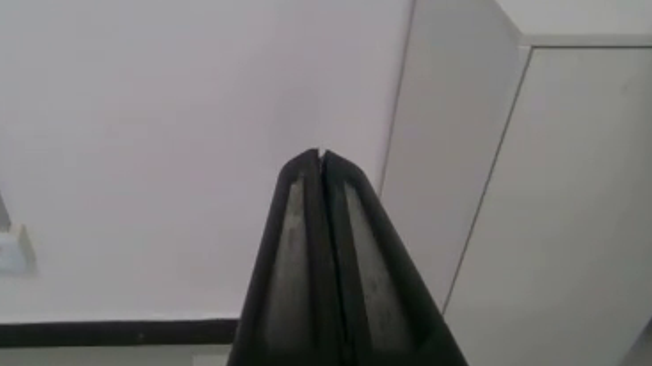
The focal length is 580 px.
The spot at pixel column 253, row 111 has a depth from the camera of 27.4 inches.
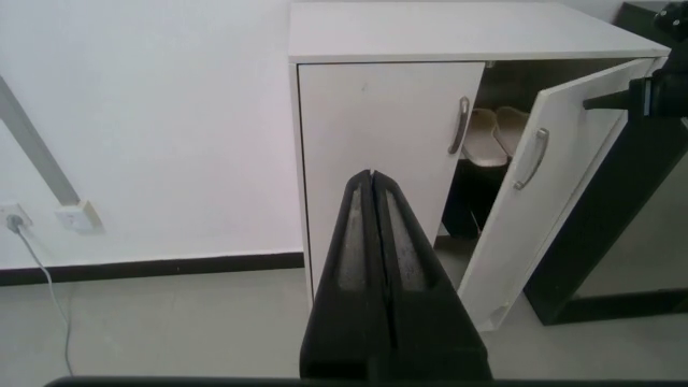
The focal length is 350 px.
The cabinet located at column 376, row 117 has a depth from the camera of 17.5 inches.
